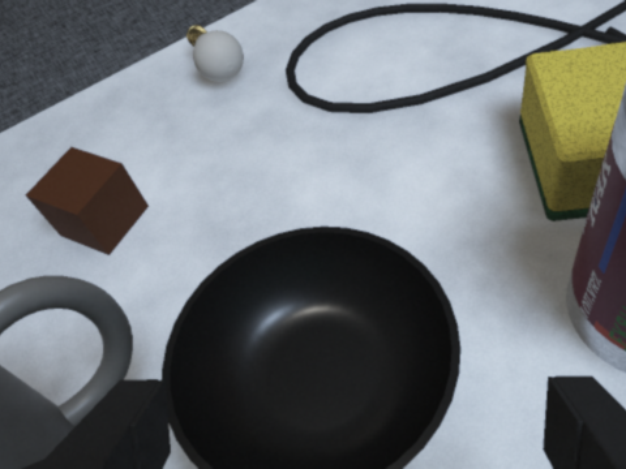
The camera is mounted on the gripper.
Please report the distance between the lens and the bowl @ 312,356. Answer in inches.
9.5 inches
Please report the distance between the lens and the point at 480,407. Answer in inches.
8.7 inches
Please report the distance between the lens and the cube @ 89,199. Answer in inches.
10.8 inches
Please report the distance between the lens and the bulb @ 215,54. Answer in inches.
13.2 inches
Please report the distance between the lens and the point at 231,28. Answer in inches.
15.2 inches
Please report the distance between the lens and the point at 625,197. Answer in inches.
6.5 inches
